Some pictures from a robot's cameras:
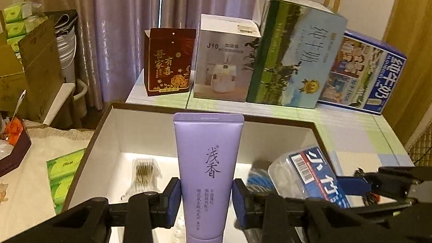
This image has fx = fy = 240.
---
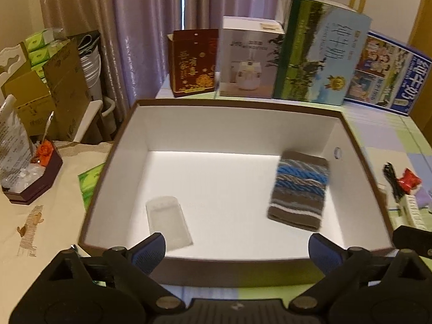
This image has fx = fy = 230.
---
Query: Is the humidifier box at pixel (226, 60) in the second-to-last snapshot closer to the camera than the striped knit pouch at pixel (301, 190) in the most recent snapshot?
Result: No.
